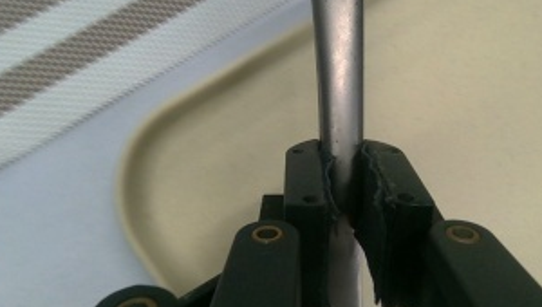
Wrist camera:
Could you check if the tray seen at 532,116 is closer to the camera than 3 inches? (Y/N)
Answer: N
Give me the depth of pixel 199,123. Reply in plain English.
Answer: About 5.5 inches from the camera.
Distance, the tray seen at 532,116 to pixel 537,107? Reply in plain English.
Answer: They're about 0.2 inches apart.
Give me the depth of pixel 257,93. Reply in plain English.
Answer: 5.7 inches or so.
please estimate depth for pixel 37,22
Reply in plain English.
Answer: Looks like 5.5 inches.
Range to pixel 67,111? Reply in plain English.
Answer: It's roughly 5.5 inches from the lens.
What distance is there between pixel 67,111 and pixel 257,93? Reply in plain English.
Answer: About 2.6 inches apart.
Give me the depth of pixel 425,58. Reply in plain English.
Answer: That's 6.0 inches.
